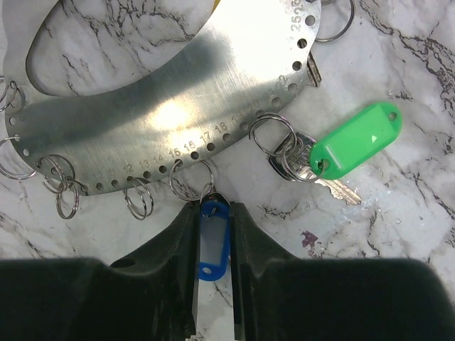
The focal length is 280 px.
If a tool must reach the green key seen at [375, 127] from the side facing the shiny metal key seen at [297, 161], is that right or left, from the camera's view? left
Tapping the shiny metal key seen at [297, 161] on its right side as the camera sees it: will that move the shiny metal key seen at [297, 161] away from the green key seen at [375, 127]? yes
